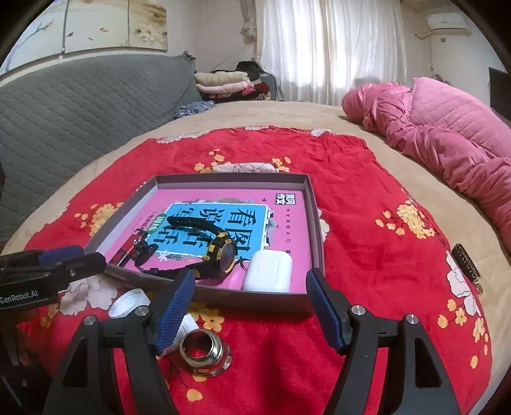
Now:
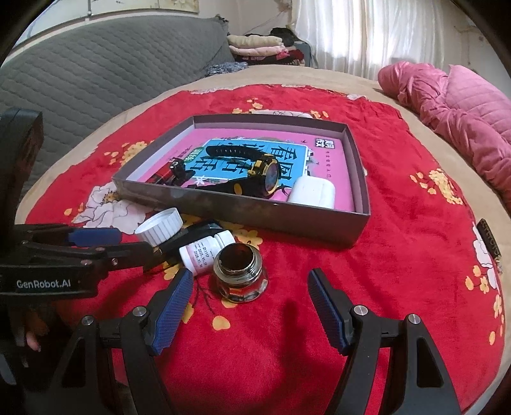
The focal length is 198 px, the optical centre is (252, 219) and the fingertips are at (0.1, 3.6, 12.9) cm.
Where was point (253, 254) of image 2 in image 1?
[212, 341]
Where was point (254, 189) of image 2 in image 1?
[211, 272]
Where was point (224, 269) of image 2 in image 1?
[189, 356]
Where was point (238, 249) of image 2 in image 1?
[199, 337]
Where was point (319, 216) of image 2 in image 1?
[273, 299]
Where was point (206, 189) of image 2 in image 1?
[167, 275]
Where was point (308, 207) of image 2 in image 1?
[261, 293]
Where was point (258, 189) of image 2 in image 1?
[214, 271]
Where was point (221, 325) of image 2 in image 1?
[194, 396]
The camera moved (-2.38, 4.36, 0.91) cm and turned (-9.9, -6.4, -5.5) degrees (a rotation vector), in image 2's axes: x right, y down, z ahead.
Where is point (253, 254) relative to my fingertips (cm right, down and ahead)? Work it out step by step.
In image 1: (212, 341)
Lens distortion: too large to triangulate
Estimated depth ≈ 13.6 cm
Right of the camera = (x − centre x) × depth ÷ focal length = (253 − 252) × 13.6 ÷ 198 = 0.1 cm
Down from the camera = (y − centre y) × depth ÷ focal length = (254 − 219) × 13.6 ÷ 198 = 2.4 cm
From the fingertips = (right, down, depth) − fingertips = (0.1, 2.4, 13.6) − (0.1, 3.6, 12.9) = (0.0, -1.2, 0.7) cm
If I closed now, would that point be between the fingertips? maybe
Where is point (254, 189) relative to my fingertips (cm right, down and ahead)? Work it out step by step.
In image 1: (211, 272)
Lens distortion: small
With the camera's turn undone = (211, 272) rotated by (9.9, 6.4, 5.5) degrees = (231, 233)
Parallax in y = 233 − 189 = 44 px
Pixels from centre = 233 − 219 = 14 px
Depth = (focal length × move down − pixels from centre × move ahead) ÷ parallax = (198 × 4.36 − 14 × 0.91) ÷ 44 = (863.28 − 12.74) ÷ 44 = 850.54 ÷ 44 = 19.3 cm
Right of the camera = (x − centre x) × depth ÷ focal length = (254 − 252) × 19.3 ÷ 198 = 0.2 cm
Down from the camera = (y − centre y) × depth ÷ focal length = (189 − 219) × 19.3 ÷ 198 = -2.9 cm
From the fingertips = (right, down, depth) − fingertips = (0.2, -2.9, 19.3) − (0.1, 3.6, 12.9) = (0.1, -6.5, 6.4) cm
If I closed now, would that point be between the fingertips? no
